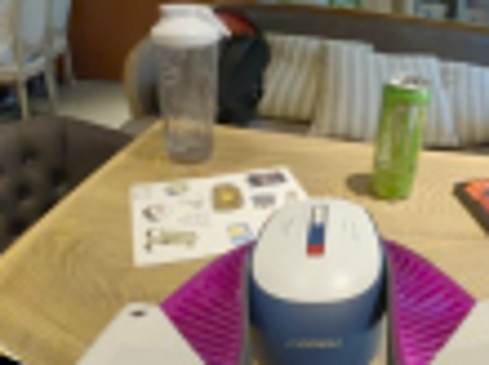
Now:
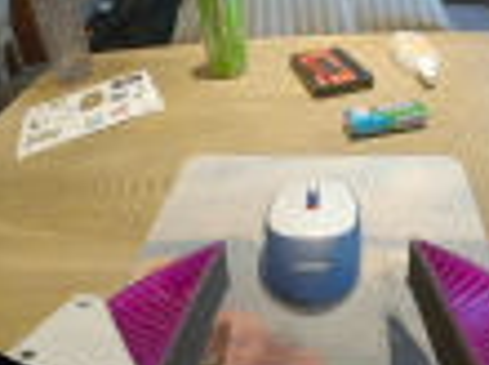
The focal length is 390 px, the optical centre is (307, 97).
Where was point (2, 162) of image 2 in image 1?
[112, 262]
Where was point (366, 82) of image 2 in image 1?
out of view
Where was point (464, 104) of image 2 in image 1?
out of view
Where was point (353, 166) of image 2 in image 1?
out of view
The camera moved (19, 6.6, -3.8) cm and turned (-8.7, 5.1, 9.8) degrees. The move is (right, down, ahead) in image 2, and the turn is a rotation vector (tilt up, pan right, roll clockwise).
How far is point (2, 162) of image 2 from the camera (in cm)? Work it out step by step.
In image 1: (112, 262)
Lens distortion: too large to triangulate
Estimated depth ≈ 37.3 cm
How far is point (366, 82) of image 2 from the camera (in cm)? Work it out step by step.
In image 1: out of view, so can't triangulate
Estimated depth ≈ 47.9 cm
